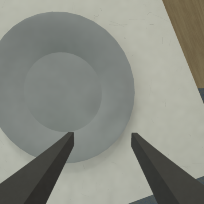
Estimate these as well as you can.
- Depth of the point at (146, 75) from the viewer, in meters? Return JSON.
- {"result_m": 0.164}
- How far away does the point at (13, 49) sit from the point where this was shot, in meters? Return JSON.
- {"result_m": 0.157}
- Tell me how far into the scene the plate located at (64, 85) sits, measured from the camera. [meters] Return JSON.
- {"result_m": 0.169}
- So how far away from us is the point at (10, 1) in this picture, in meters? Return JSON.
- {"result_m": 0.160}
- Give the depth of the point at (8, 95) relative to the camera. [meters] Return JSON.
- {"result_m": 0.169}
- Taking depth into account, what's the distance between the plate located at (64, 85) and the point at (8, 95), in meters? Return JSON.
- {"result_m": 0.091}
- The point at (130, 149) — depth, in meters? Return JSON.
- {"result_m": 0.182}
